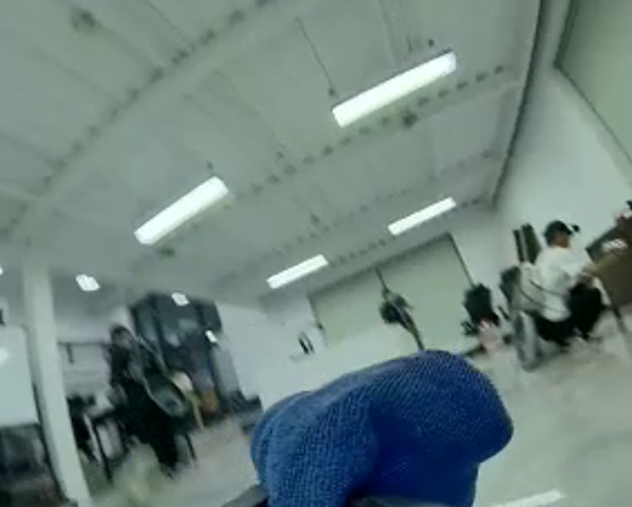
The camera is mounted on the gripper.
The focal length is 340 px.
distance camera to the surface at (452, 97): 136.7in.
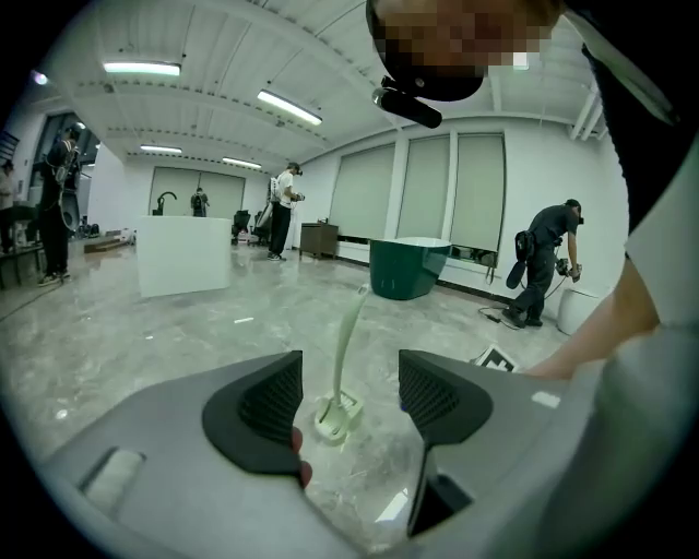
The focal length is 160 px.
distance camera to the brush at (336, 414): 12.9in.
